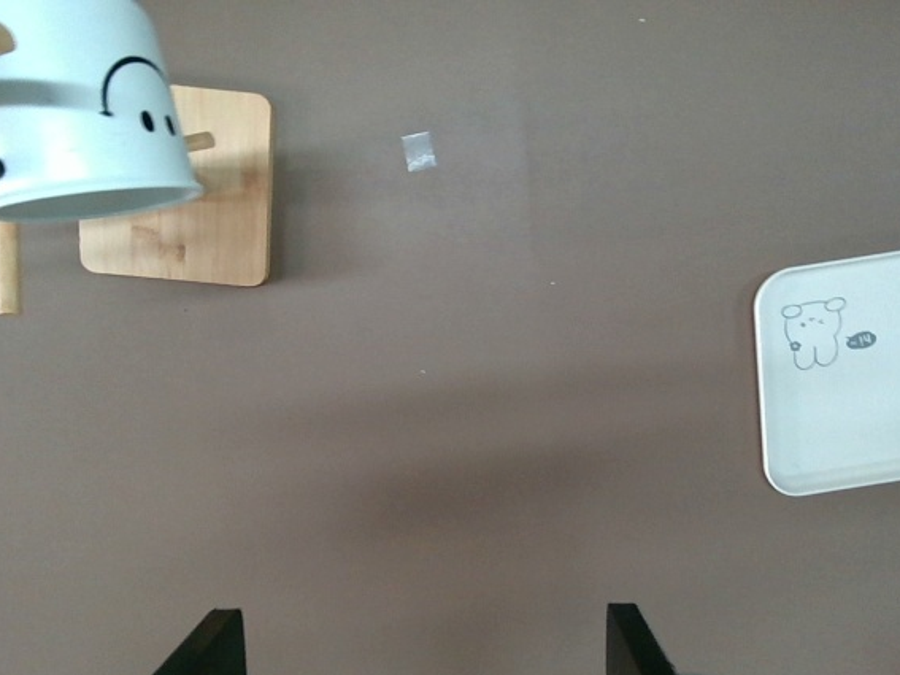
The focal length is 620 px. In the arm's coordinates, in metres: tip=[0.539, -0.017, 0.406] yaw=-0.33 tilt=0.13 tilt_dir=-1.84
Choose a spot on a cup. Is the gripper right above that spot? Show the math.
Cup: at (76, 111)
Where the gripper would land: (453, 360)
Error right in the image ≈ -0.149 m
Error up in the image ≈ 0.156 m
Image right, in the arm's axes = (cos(yaw), sin(yaw)) = (cos(-0.33), sin(-0.33)) = (0.946, -0.324)
Image up, in the arm's axes = (-sin(yaw), cos(yaw)) = (0.324, 0.946)
Move = error right × image right + error up × image up = -0.149 × (0.946, -0.324) + 0.156 × (0.324, 0.946) = (-0.090, 0.196) m
Goal = tip + move = (0.539, -0.017) + (-0.090, 0.196) = (0.449, 0.179) m
Distance to move = √((-0.090)² + 0.196²) = 0.216 m
Lined up (within 0.02 m)? 0.216 ≥ 0.02, so no
